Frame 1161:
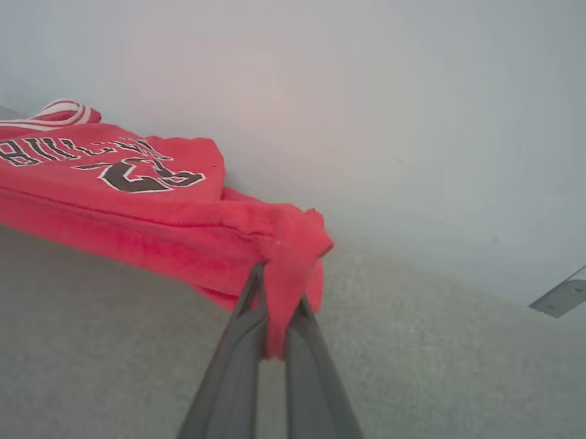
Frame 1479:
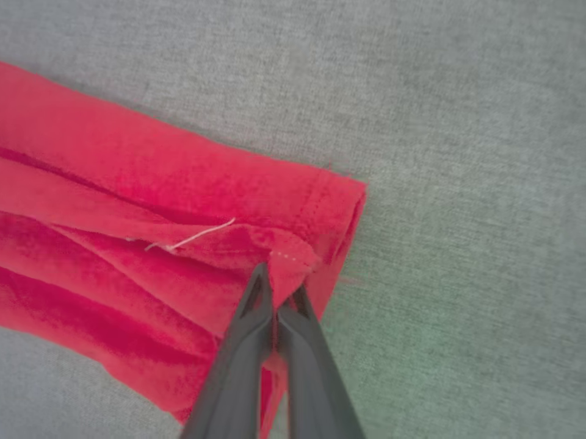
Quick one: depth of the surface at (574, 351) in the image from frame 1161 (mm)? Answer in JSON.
{"result_mm": 256}
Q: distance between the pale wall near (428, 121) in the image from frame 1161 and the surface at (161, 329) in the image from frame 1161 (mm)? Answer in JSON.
{"result_mm": 308}
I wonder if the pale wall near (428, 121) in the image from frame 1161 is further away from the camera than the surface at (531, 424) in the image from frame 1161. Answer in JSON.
{"result": true}
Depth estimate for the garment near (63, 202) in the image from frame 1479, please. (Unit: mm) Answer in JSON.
{"result_mm": 114}
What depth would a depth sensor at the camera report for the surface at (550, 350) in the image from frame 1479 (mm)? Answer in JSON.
{"result_mm": 112}
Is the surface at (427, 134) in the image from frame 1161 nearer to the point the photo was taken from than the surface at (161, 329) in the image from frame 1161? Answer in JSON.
{"result": false}
